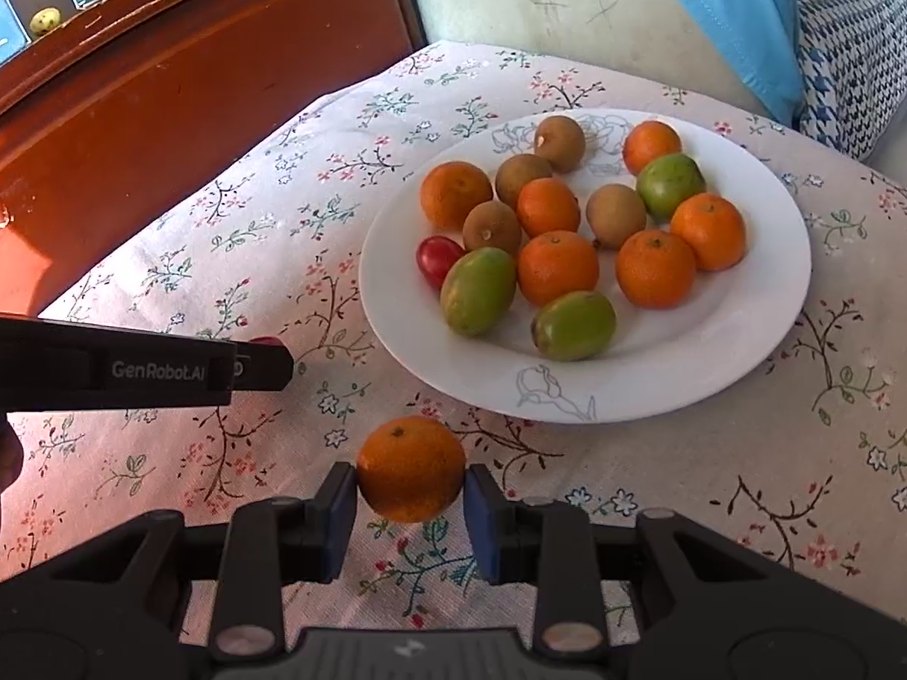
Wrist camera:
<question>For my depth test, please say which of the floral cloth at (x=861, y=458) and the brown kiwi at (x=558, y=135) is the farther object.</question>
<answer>the brown kiwi</answer>
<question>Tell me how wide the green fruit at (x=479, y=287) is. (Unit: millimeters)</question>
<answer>about 27mm</answer>
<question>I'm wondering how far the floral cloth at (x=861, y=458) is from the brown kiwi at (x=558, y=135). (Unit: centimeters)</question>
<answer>about 20.3cm</answer>
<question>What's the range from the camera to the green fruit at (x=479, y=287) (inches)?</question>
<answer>about 8.0in</answer>
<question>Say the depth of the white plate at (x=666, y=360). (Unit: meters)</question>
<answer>about 0.180m</answer>
